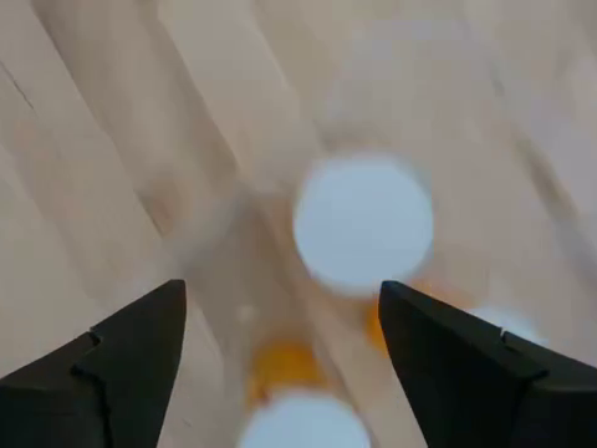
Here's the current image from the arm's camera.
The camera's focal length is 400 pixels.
- How far do the arm's fingertips sit from the white cap at (365, 223) in metres? A rough figure will do. Digits only.
= 0.04
